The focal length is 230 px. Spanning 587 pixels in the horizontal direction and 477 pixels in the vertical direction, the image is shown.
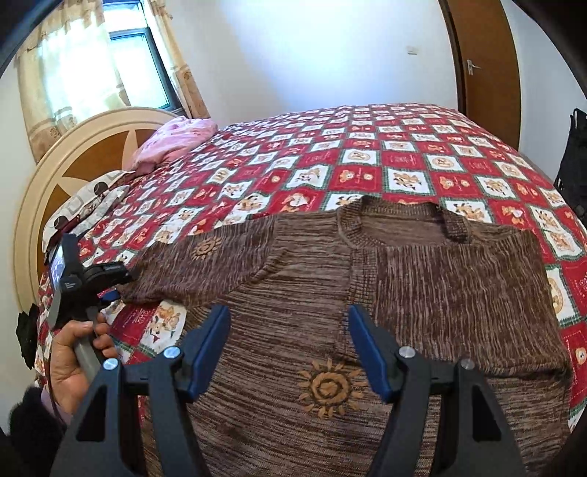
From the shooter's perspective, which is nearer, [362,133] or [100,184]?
[362,133]

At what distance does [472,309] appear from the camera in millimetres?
159

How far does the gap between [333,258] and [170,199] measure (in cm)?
55.2

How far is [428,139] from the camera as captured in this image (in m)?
0.480

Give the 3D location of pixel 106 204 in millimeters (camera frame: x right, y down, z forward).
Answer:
(-809, -216, 762)

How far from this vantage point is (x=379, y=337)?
0.085m

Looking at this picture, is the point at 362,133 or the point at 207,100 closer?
the point at 362,133

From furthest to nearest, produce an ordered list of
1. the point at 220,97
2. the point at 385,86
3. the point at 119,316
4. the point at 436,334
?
the point at 220,97 → the point at 385,86 → the point at 119,316 → the point at 436,334

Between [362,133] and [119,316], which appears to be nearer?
[119,316]

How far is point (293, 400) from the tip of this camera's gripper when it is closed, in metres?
0.089

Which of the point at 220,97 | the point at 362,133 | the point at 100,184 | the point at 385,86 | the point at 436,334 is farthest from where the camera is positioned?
the point at 220,97

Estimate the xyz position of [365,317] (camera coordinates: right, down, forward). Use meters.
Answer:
(0.037, 0.031, 0.099)

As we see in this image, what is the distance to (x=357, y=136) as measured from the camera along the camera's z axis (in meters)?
0.579

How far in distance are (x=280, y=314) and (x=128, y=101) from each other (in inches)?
71.55

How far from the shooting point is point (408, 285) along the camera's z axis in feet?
0.671

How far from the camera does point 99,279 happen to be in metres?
0.224

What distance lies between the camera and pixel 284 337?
0.202m

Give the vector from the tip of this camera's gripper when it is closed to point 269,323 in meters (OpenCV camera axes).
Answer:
(-0.018, 0.033, 0.087)

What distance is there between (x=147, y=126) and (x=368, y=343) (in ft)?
5.963

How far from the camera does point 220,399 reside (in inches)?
6.64

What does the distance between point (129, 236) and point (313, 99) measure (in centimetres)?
204.9

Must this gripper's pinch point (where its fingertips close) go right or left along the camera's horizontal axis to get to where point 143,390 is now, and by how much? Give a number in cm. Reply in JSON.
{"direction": "left", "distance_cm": 5.6}

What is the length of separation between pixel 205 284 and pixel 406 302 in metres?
0.232

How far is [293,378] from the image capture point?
0.172 metres

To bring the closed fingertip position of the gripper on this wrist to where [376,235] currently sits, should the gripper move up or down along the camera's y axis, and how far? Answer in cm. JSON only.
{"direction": "up", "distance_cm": 5.9}

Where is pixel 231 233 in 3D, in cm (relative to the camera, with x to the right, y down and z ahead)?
(-8.8, -3.2, 35.3)

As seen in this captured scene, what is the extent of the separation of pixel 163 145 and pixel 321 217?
120.2cm
